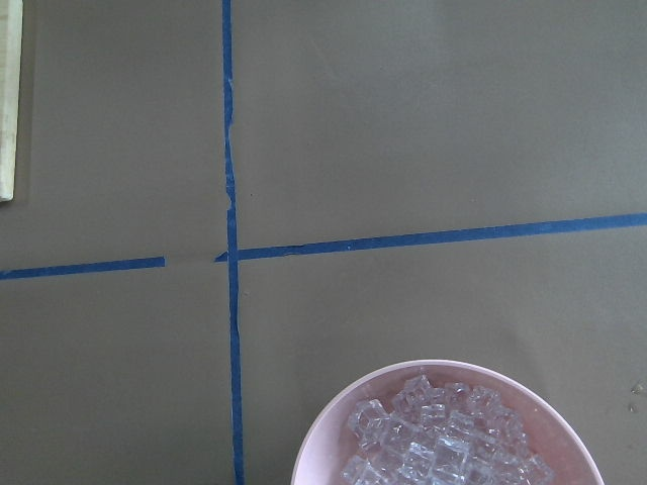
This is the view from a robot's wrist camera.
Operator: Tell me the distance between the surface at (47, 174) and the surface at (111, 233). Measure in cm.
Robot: Roughly 11.0 centimetres.
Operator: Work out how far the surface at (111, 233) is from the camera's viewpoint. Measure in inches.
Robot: Roughly 19.2 inches.
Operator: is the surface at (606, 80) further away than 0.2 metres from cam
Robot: Yes.
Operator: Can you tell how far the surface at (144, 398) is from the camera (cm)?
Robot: Roughly 45.7 centimetres.
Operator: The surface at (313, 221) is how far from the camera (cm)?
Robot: Roughly 44.2 centimetres.
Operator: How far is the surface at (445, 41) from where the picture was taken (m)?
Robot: Roughly 0.436 metres.
